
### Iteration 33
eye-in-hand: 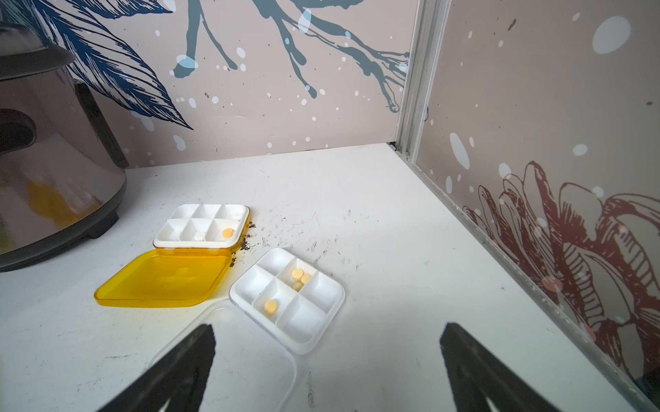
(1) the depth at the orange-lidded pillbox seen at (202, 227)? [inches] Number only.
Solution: 10.7
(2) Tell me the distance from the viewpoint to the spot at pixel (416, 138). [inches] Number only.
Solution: 19.2

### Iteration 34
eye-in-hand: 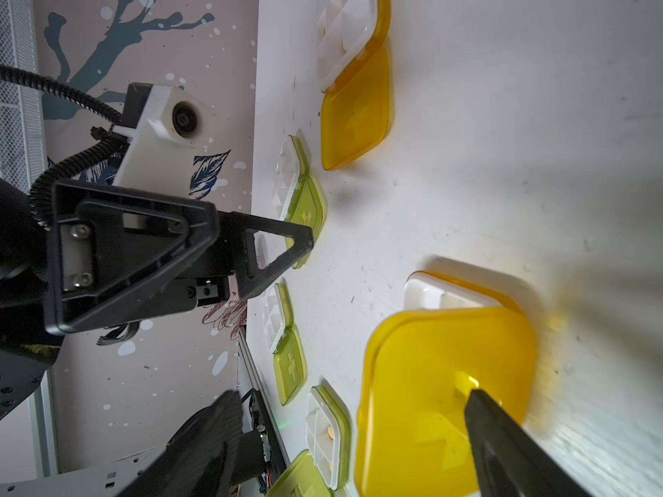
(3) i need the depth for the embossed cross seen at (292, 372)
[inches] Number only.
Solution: 15.5
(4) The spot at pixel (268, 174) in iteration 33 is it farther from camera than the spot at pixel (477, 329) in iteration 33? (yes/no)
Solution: Yes.
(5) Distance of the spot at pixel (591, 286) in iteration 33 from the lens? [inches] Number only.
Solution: 8.8

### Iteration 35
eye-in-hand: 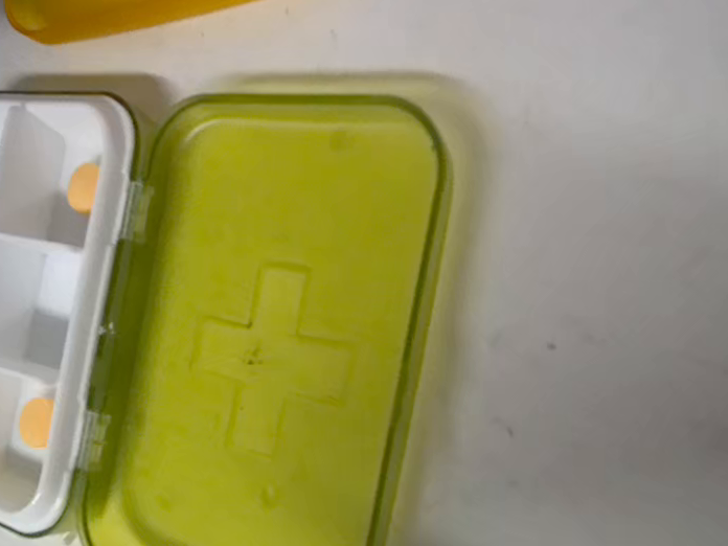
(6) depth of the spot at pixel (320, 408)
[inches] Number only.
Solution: 5.5
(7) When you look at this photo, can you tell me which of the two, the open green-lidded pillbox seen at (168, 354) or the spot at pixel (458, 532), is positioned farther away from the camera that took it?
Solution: open green-lidded pillbox seen at (168, 354)
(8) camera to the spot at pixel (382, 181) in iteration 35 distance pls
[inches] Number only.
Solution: 5.6
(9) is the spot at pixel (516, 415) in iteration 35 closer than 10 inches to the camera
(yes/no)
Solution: Yes.
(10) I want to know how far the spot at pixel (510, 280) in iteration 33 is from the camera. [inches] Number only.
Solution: 9.3
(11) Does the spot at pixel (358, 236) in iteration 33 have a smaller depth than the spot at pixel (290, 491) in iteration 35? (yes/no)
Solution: No.
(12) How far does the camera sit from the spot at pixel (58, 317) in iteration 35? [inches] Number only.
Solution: 6.8
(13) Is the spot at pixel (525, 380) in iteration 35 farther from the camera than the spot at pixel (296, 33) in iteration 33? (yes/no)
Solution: No.
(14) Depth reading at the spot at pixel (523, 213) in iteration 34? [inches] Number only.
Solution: 4.7
